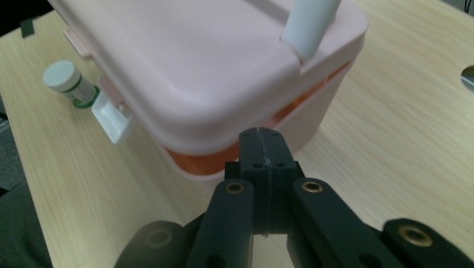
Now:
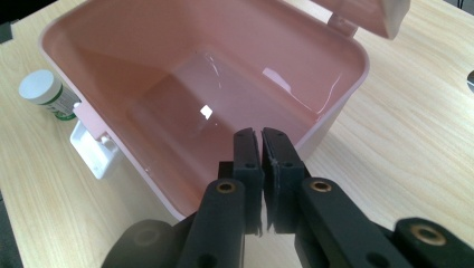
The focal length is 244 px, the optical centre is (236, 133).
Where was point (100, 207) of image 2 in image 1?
[113, 186]
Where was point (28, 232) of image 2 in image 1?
[48, 208]
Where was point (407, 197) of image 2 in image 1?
[399, 182]
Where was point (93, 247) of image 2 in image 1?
[106, 222]
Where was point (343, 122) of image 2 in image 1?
[341, 113]
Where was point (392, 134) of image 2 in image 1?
[387, 125]
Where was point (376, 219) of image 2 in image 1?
[369, 202]
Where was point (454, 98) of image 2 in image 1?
[447, 93]
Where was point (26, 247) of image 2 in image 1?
[46, 220]
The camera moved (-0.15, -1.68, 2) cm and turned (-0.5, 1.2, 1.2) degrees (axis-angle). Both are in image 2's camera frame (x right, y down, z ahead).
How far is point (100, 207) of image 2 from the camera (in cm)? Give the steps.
Match in image 1: (113, 186)
Lens distortion: small
Without the rotation = (113, 186) rotated by (0.5, -1.2, -1.2) degrees = (108, 187)
Shift in y = 187 - 207 = -20 px
Pixels from centre = 187 - 133 = 54 px
Depth = (focal length * move down - pixels from centre * move ahead) / shift = (244 * (-1.68) - 54 * 2) / (-20) = (-409.92 - 108) / (-20) = -517.92 / (-20) = 25.9 cm
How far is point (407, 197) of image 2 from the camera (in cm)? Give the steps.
Match in image 1: (399, 182)
Lens distortion: small
Without the rotation = (399, 182) rotated by (0.5, -1.2, -1.2) degrees = (392, 176)
Shift in y = 176 - 197 = -21 px
Pixels from centre = 176 - 133 = 43 px
Depth = (focal length * move down - pixels from centre * move ahead) / shift = (244 * (-1.68) - 43 * 2) / (-21) = (-409.92 - 86) / (-21) = -495.92 / (-21) = 23.6 cm
